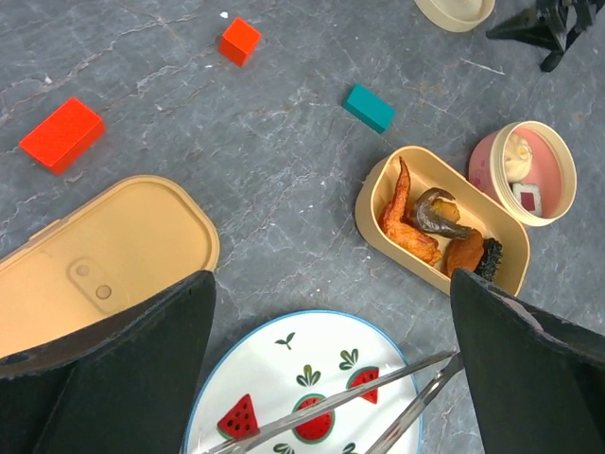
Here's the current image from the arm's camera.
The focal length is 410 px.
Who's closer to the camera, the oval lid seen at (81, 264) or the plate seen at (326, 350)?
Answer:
oval lid
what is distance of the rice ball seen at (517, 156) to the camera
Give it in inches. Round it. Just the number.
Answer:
18
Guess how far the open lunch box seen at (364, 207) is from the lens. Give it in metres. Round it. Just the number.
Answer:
0.37
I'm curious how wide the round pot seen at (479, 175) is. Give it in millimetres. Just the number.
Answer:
123
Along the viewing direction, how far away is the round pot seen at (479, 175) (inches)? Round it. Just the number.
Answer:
17
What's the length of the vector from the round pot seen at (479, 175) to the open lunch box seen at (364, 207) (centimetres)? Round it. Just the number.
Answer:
15
